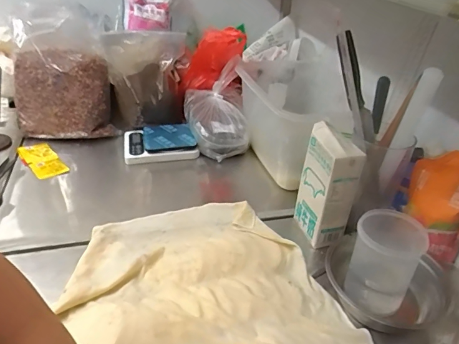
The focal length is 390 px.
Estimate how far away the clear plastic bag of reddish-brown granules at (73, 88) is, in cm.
95.1
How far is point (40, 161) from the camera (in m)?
0.874
